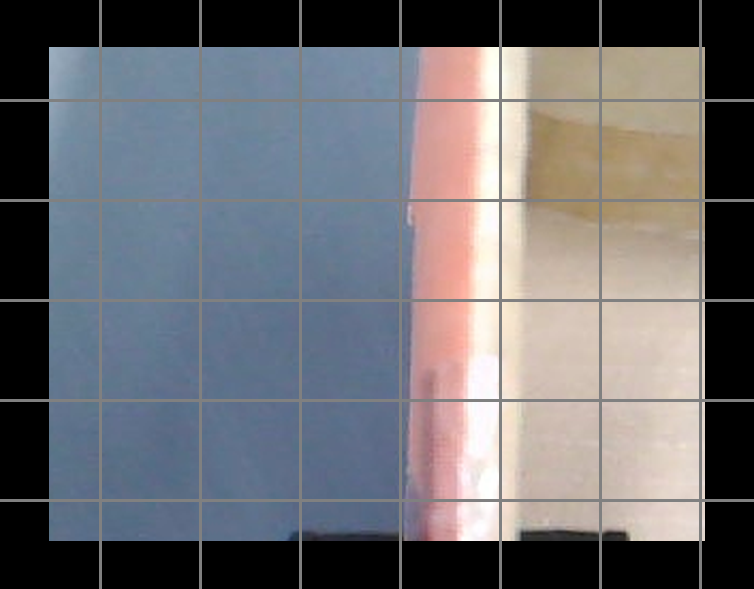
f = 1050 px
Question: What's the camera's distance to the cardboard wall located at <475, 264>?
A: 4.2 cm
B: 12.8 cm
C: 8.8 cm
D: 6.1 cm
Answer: C

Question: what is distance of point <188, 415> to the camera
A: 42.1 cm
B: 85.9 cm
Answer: A

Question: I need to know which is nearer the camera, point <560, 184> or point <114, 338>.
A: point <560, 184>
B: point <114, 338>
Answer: A

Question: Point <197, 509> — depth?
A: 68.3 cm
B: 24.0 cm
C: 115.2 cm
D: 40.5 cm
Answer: D

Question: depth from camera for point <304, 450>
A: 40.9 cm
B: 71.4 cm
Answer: A

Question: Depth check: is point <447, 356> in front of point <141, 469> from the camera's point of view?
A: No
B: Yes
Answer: B

